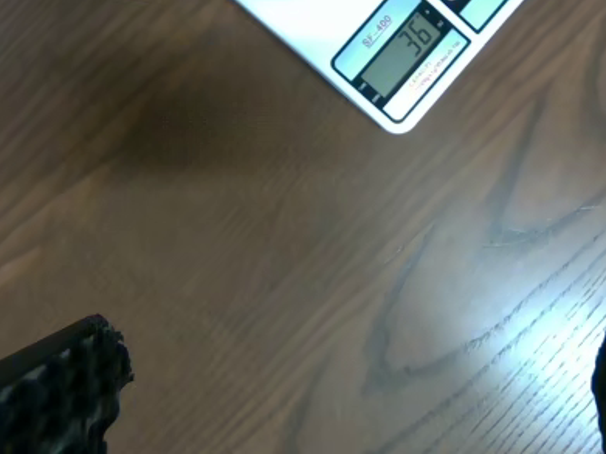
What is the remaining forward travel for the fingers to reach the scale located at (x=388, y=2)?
Estimated 24.1 cm.
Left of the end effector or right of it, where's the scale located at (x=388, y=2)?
Right, that's it.
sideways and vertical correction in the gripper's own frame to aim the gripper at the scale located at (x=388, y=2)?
The gripper should go 1.5 cm right and 3.4 cm up.
